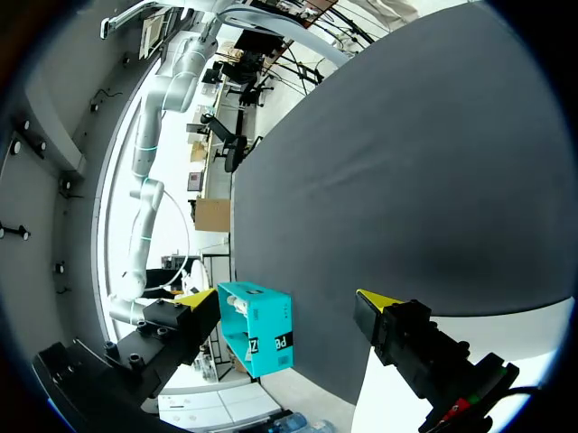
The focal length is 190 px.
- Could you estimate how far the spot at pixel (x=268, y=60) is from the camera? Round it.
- 3 feet
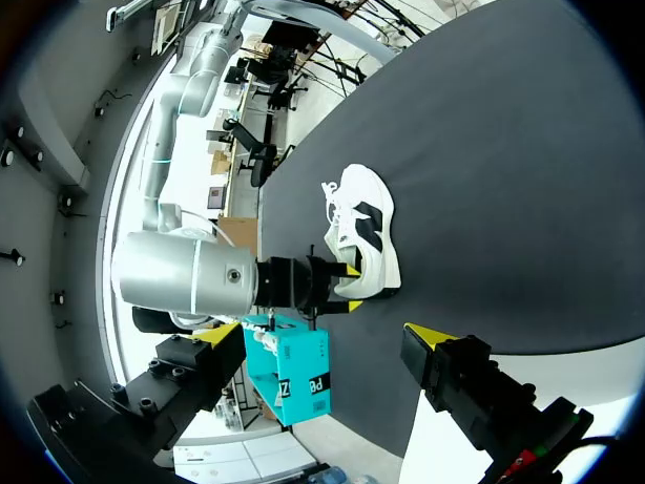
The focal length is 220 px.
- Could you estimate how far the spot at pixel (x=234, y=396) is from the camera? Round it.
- 8 feet
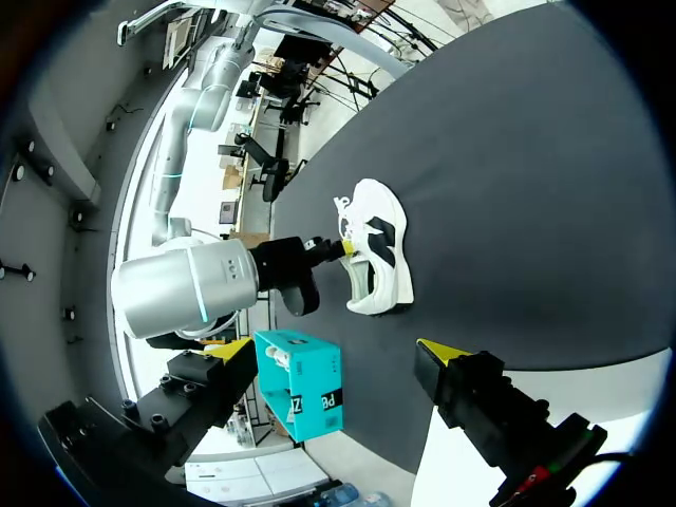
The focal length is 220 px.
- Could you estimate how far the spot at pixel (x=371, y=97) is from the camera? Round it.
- 4 feet
